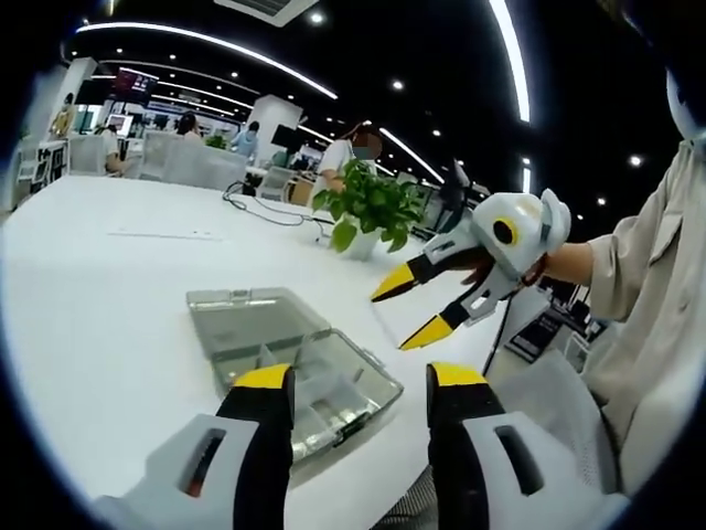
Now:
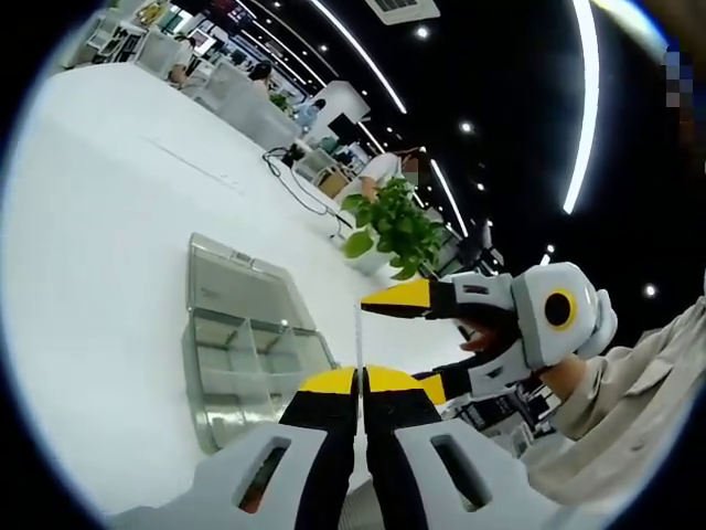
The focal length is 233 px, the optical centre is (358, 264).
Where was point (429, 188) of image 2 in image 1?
[391, 155]
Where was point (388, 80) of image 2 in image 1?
[306, 75]
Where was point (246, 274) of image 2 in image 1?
[249, 307]
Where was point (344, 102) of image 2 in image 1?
[276, 114]
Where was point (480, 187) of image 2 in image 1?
[436, 133]
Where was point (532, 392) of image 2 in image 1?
[569, 300]
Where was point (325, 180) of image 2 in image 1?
[293, 192]
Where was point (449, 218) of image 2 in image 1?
[422, 174]
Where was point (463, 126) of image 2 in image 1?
[395, 85]
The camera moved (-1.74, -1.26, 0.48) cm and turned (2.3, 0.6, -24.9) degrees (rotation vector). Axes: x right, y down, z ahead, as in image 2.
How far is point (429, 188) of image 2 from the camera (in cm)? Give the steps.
Same point in image 1: (391, 155)
Lens distortion: too large to triangulate
Depth ≈ 527.4 cm
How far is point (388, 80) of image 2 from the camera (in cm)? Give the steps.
Same point in image 1: (306, 75)
Lens distortion: too large to triangulate
Depth ≈ 346.8 cm
